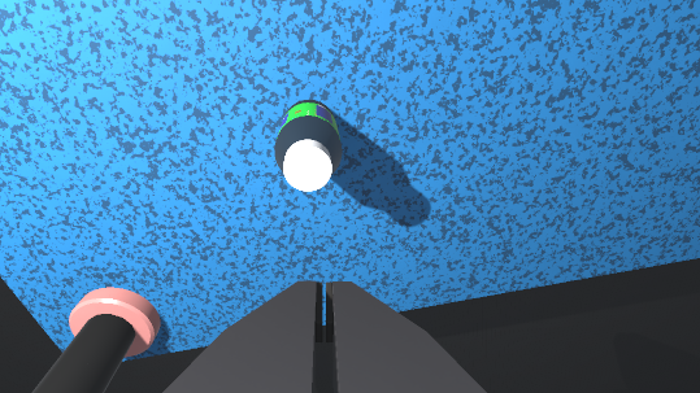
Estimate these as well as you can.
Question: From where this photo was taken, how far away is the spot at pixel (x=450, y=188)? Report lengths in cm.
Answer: 34.2 cm

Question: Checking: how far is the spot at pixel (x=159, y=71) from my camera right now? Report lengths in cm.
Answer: 26.8 cm

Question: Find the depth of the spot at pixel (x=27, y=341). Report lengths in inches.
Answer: 51.5 in

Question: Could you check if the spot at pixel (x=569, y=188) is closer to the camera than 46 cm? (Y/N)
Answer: Y

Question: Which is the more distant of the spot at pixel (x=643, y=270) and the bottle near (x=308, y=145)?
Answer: the spot at pixel (x=643, y=270)

